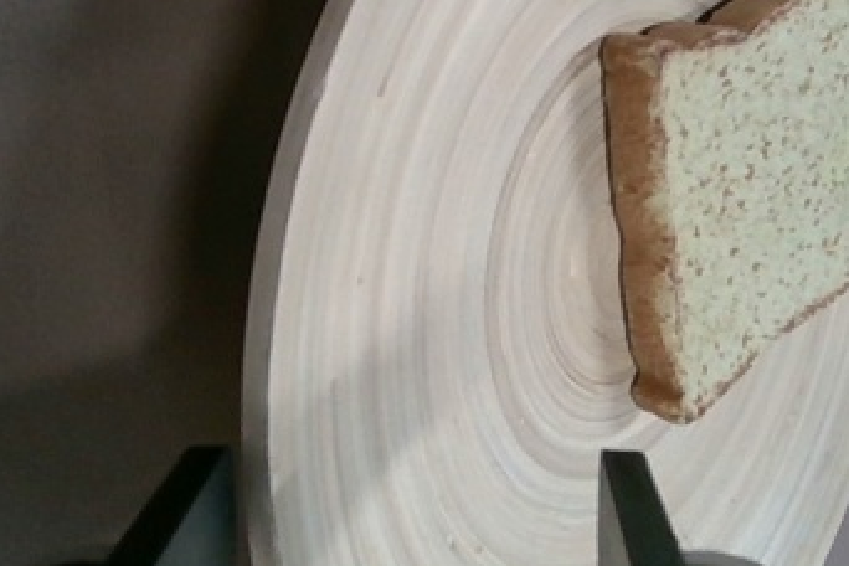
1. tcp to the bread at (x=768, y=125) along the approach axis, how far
About 12.4 centimeters.
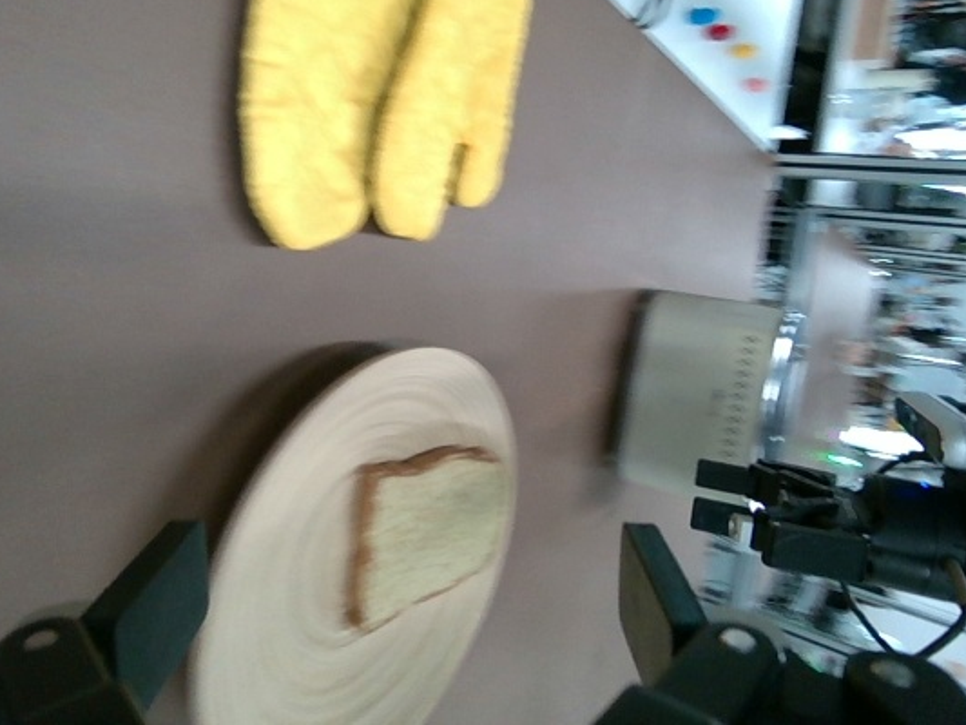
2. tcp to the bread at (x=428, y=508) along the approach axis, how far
About 36.8 centimeters.
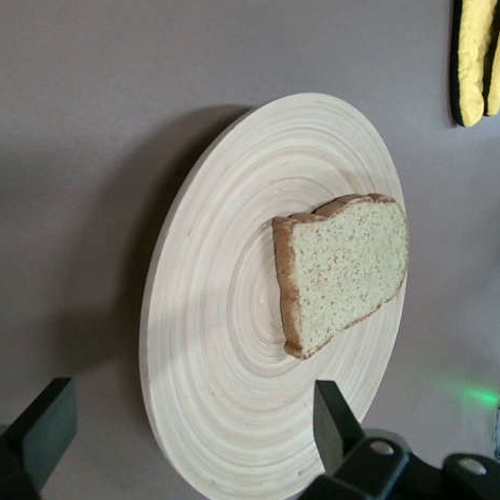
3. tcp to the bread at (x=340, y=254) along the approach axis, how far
About 17.6 centimeters.
